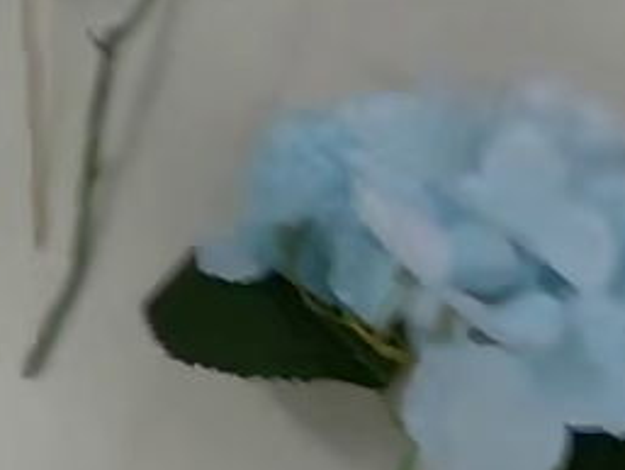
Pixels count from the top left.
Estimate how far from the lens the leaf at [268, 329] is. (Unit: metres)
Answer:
~0.298 metres
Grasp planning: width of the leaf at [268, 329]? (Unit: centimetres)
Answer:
~3.2 centimetres
